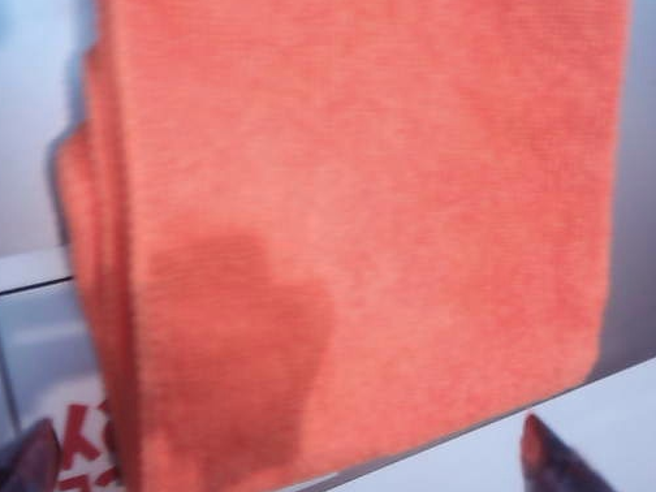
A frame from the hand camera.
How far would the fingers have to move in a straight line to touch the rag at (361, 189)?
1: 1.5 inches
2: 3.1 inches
2: 3.1 inches
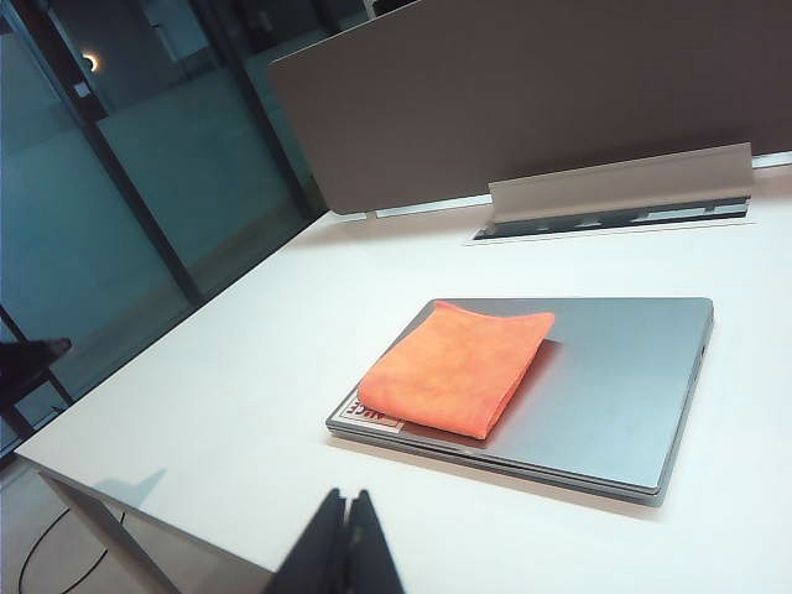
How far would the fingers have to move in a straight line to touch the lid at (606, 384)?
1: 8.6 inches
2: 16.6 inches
2: 16.6 inches
